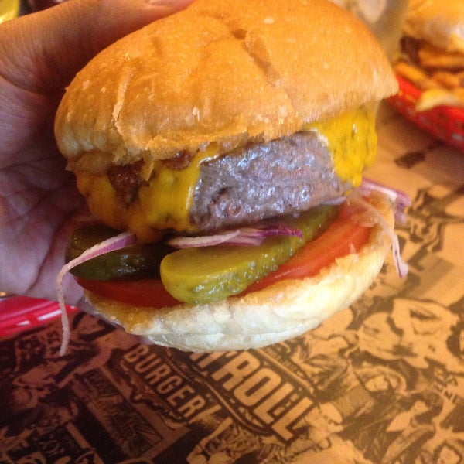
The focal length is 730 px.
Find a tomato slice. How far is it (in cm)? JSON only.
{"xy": [294, 268], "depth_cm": 22.7}
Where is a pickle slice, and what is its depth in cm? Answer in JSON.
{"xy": [236, 261], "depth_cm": 21.9}
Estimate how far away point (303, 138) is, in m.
0.223
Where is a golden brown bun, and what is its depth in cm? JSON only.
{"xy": [259, 305], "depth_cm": 22.2}
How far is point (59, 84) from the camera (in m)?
0.297
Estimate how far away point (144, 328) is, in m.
0.228
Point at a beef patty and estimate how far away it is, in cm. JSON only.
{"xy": [252, 182], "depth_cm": 22.2}
